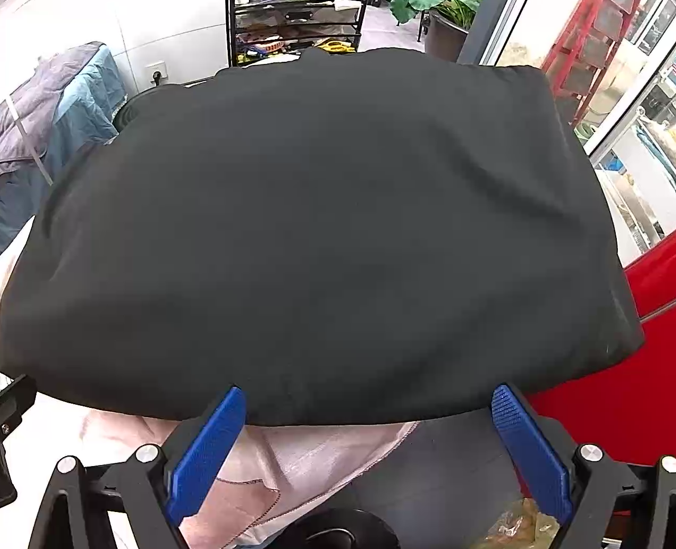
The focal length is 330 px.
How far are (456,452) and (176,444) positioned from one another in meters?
1.23

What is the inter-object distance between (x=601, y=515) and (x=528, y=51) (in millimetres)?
2026

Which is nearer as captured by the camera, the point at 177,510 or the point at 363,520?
the point at 177,510

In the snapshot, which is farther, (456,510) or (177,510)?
(456,510)

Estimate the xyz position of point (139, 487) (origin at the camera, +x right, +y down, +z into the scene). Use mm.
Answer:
(-45, 45, 49)

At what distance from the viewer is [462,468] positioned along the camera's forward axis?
0.99 meters

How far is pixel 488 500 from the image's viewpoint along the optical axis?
3.041 feet

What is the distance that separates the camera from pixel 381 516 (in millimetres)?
903

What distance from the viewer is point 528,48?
1.22m

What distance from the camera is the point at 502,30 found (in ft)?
3.70

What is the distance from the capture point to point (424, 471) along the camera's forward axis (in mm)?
984

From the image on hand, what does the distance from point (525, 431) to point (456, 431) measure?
3.897 feet

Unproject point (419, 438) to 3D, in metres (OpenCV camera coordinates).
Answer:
(0.288, 0.594, 1.039)

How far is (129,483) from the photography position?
50mm

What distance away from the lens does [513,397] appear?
0.297 ft

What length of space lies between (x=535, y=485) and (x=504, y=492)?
1.32 meters

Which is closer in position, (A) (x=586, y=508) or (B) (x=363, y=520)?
(A) (x=586, y=508)

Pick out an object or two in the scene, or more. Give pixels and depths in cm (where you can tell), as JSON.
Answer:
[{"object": "bag", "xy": [511, 533]}, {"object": "black round stool", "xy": [346, 542], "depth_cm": 79.9}]
